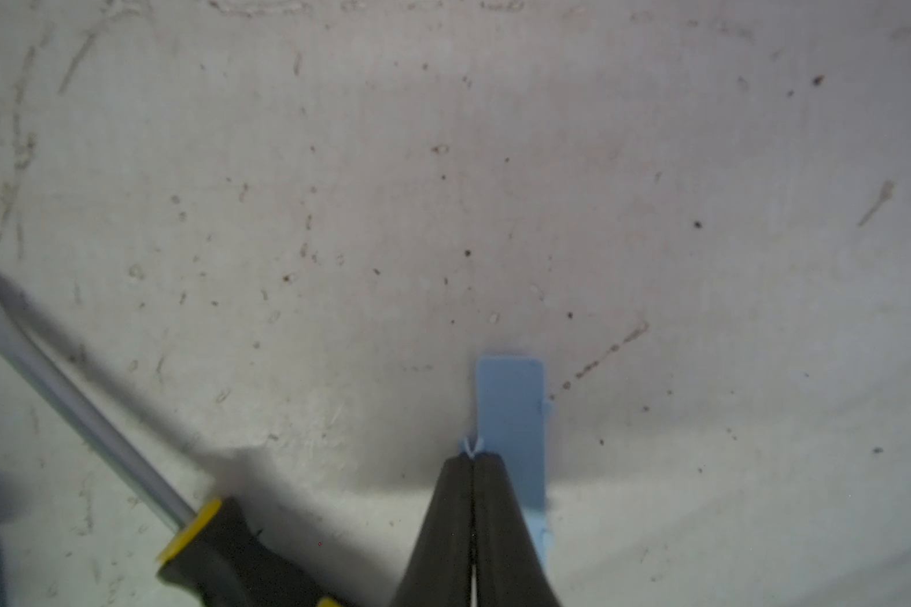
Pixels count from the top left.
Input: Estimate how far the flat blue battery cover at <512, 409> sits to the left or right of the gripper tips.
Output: right 10 mm
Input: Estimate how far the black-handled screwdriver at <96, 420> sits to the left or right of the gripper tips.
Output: left 91 mm
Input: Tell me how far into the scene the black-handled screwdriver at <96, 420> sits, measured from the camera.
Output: roughly 95 mm
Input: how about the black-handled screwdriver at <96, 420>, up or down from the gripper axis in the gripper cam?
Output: up
